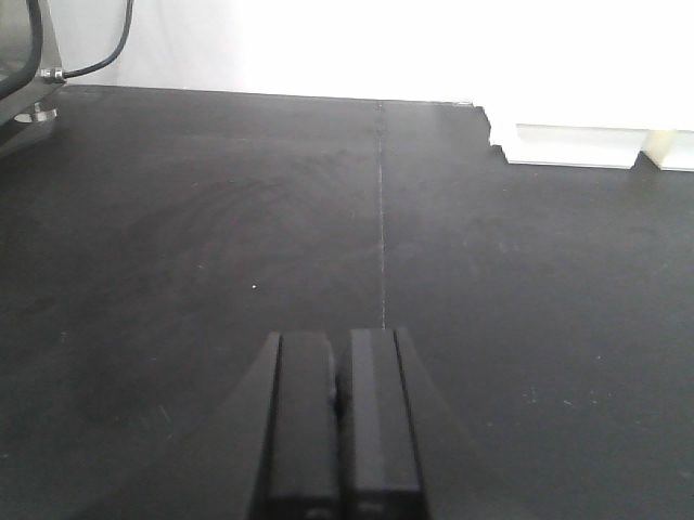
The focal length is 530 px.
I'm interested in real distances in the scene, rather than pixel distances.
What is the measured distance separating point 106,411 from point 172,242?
0.168m

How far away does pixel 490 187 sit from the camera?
52.5cm

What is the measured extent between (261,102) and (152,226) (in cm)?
33.5

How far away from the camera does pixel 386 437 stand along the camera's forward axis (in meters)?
0.081

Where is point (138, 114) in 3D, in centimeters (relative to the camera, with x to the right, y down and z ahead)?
(-24.9, -15.5, 67.5)

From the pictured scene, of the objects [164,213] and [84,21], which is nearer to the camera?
[164,213]

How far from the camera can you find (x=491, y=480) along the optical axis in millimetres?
69

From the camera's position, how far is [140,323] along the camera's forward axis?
0.349 meters

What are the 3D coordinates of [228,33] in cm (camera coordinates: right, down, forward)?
(-14.6, -27.7, 72.6)

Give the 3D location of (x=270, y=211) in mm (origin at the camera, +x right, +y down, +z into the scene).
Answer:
(-58, -23, 475)

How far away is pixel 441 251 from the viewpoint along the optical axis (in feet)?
1.406

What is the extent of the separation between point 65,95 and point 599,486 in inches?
29.34

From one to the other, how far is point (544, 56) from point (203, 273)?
1.790 feet

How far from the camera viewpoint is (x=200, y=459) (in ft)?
0.237

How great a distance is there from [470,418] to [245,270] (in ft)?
0.631

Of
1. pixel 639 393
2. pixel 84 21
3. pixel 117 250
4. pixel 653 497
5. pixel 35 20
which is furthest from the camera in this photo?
pixel 84 21

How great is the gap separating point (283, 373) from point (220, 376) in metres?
0.230

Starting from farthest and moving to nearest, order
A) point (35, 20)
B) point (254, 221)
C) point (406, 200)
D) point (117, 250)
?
point (35, 20) > point (406, 200) > point (254, 221) > point (117, 250)

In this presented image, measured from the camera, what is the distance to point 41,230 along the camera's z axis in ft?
1.446

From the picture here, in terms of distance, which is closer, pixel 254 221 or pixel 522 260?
pixel 522 260

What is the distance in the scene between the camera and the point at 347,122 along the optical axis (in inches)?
26.40

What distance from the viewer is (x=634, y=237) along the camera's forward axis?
453 mm

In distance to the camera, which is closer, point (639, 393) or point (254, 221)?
point (639, 393)
